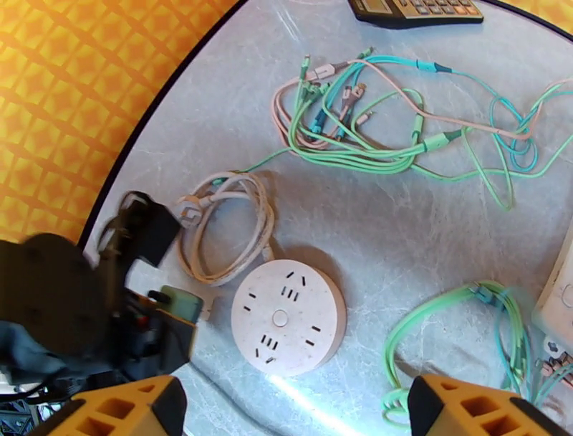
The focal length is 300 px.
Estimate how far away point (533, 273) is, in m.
0.193
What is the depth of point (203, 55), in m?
0.462
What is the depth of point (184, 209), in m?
0.325
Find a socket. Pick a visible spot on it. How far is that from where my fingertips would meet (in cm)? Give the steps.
Where the fingertips would meet: pixel (302, 384), depth ≈ 9.0 cm
Socket: pixel (289, 307), depth ≈ 24.5 cm
Ahead = object depth − fingertip depth = 24.5 − 9.0 = 15.5 cm
Right of the fingertips ≈ -0.7 cm
Down from the fingertips ≈ 1.2 cm
Total distance = √(ahead² + right² + down²) = √(15.5² + (-0.7)² + 1.2²) = 15.6 cm
